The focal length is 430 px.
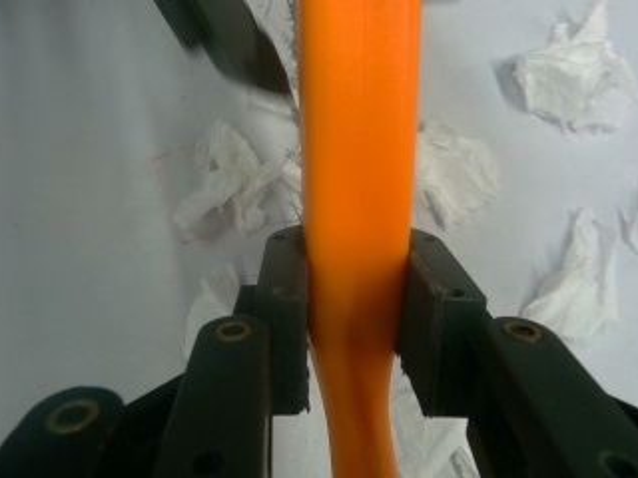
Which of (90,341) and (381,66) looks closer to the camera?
(381,66)

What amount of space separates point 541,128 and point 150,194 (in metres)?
0.205

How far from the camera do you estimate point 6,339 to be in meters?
0.163

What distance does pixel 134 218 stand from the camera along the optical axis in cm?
18.5

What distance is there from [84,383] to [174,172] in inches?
3.69

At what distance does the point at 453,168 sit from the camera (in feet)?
0.694

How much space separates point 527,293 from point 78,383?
197mm

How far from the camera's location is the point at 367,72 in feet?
0.252

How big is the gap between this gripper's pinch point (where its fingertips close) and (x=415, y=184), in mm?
107

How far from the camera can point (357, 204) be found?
8.4 cm

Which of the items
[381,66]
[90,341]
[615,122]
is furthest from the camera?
[615,122]

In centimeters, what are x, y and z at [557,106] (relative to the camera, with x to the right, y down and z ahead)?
(12.8, -7.1, 23.3)

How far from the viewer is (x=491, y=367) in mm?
68

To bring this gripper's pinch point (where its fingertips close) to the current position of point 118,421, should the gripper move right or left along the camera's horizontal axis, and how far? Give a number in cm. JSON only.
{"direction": "left", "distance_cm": 3.4}

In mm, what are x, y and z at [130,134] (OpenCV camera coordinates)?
(-86, -48, 195)

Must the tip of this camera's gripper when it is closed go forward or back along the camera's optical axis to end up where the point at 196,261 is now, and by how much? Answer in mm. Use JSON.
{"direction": "forward", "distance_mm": 71}

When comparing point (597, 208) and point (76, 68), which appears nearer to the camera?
point (76, 68)

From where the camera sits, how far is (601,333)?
20.6 cm

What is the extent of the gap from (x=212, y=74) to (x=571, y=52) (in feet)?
0.623

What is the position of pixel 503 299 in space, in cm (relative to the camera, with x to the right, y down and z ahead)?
(8.6, 2.8, 20.3)

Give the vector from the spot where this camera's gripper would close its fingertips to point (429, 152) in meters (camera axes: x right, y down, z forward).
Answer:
(0.047, -0.049, 0.100)

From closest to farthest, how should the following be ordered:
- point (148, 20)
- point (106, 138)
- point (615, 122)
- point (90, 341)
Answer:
point (90, 341) → point (106, 138) → point (148, 20) → point (615, 122)

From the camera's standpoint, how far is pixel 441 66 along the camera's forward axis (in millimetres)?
237

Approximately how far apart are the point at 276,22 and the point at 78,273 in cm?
15.8

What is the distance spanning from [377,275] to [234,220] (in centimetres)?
11.5

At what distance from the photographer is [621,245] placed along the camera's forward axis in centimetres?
22.2
